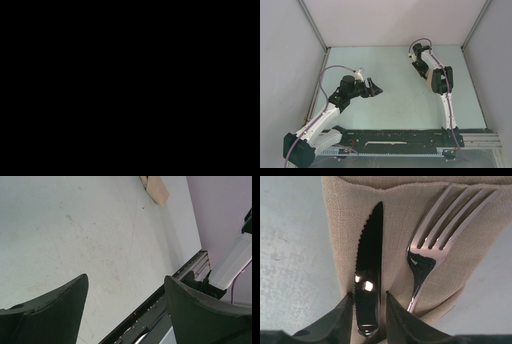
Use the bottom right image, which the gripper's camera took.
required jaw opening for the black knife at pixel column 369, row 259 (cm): 1.8
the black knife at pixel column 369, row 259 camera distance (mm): 120
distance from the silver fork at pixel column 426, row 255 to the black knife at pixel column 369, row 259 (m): 0.042
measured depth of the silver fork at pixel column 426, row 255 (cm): 12.9
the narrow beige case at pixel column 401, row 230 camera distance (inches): 4.5
